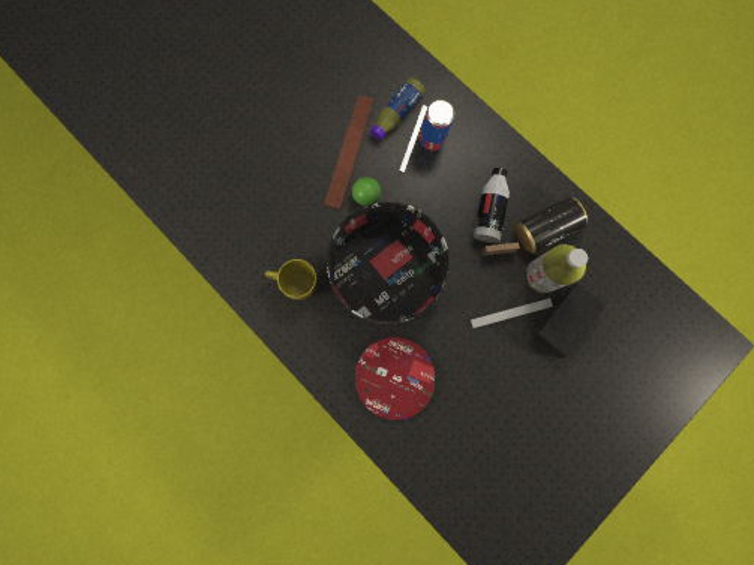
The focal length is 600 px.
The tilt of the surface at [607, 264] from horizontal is 0 deg.
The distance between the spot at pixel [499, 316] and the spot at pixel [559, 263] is 189 mm.
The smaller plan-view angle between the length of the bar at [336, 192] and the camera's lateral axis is 74 deg.
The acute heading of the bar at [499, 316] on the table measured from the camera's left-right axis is 15 deg.
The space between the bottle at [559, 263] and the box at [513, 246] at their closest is 36 mm.
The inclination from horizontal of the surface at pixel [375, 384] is 0 deg.
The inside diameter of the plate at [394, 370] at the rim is 145 mm.
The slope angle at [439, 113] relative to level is 1 deg.
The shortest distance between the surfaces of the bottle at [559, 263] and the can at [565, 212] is 10 mm.
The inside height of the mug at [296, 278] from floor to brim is 70 mm.
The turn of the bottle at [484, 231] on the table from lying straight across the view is 77 deg.
